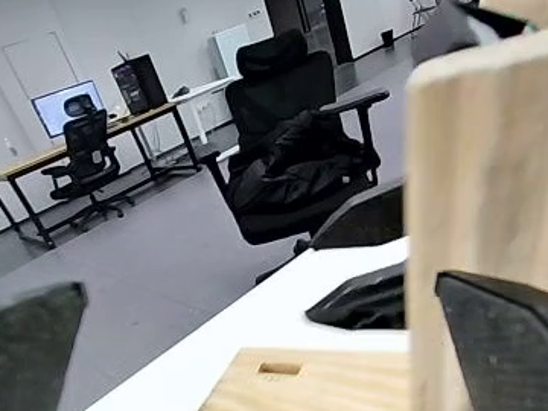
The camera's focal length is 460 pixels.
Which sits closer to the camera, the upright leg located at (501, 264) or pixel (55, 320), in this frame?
pixel (55, 320)

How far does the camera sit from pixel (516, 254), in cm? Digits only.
12.4

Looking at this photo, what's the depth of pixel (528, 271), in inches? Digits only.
4.9

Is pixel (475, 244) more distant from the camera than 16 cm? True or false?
false

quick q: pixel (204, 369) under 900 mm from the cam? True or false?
true

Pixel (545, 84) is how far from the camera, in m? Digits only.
0.107

